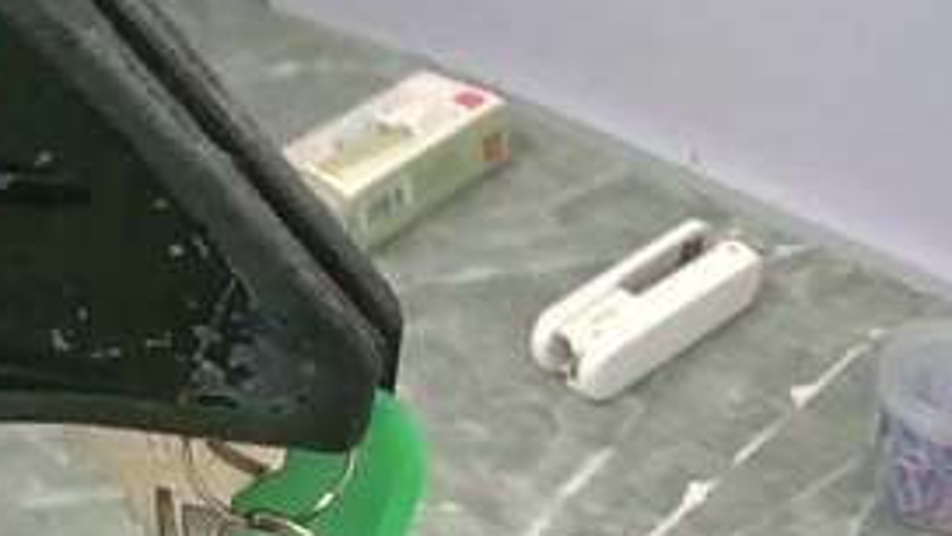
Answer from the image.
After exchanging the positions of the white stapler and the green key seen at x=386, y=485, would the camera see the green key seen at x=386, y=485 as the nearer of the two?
no

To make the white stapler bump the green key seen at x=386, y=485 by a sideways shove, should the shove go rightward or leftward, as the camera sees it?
leftward

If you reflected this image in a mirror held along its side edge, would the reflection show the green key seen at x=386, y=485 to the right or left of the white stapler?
right

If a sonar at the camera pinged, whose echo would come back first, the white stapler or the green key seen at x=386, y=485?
the green key

